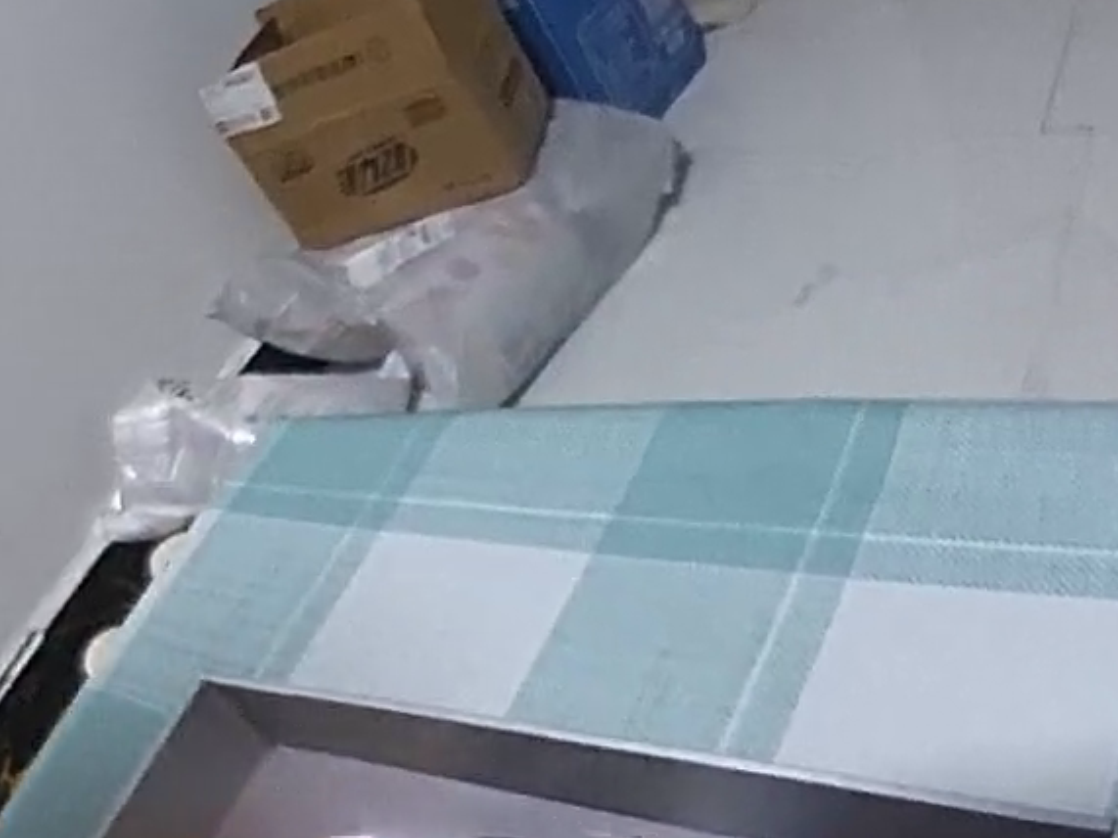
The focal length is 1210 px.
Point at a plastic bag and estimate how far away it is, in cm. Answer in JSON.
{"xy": [480, 288], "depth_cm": 105.4}
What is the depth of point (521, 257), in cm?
106.9
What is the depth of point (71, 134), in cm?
105.8
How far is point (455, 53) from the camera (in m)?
1.028
